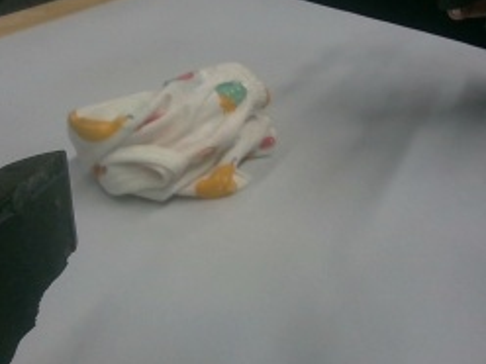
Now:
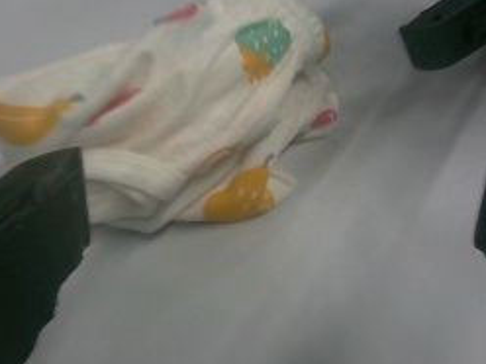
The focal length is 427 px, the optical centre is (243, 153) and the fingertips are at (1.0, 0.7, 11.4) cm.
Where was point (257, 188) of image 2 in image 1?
[227, 177]
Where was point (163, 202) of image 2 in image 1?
[174, 178]
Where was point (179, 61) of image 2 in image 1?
[185, 100]
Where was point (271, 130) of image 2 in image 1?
[235, 143]
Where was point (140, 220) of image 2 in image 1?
[157, 190]
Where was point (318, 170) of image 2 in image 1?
[264, 173]
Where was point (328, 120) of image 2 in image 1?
[270, 144]
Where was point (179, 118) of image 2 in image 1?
[185, 129]
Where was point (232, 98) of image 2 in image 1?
[214, 121]
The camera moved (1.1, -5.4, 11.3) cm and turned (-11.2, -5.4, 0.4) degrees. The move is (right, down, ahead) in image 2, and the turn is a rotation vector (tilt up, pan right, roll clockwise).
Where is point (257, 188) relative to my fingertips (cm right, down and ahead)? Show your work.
Same point in image 1: (227, 177)
Lens distortion: small
With the camera's turn undone = (227, 177) rotated by (11.2, 5.4, -0.4) degrees = (267, 93)
Parallax in y = 93 - 188 = -95 px
Pixels from centre = 93 - 153 = -60 px
Depth = (focal length × move down - pixels from centre × move ahead) / parallax = (427 × (-5.4) - (-60) × 11.3) / (-95) = (-2305.8 - (-678)) / (-95) = -1627.8 / (-95) = 17.1 cm
Right of the camera = (x - centre x) × depth / focal length = (257 - 243) × 17.1 / 427 = 0.6 cm
Down from the camera = (y - centre y) × depth / focal length = (188 - 153) × 17.1 / 427 = 1.4 cm
Offset = (right, down, depth) - fingertips = (0.6, 1.4, 17.1) - (1.0, 0.7, 11.4) = (-0.4, 0.7, 5.7) cm
Would the fingertips close on that exact spot? no
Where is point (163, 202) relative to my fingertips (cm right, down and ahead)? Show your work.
Same point in image 1: (174, 178)
Lens distortion: small
With the camera's turn undone = (174, 178) rotated by (11.2, 5.4, -0.4) degrees = (214, 95)
Parallax in y = 95 - 202 = -107 px
Pixels from centre = 95 - 153 = -58 px
Depth = (focal length × move down - pixels from centre × move ahead) / parallax = (427 × (-5.4) - (-58) × 11.3) / (-107) = (-2305.8 - (-655.4)) / (-107) = -1650.4 / (-107) = 15.4 cm
Right of the camera = (x - centre x) × depth / focal length = (163 - 243) × 15.4 / 427 = -2.9 cm
Down from the camera = (y - centre y) × depth / focal length = (202 - 153) × 15.4 / 427 = 1.8 cm
Offset = (right, down, depth) - fingertips = (-2.9, 1.8, 15.4) - (1.0, 0.7, 11.4) = (-3.9, 1.1, 4.0) cm
Would the fingertips close on that exact spot? no
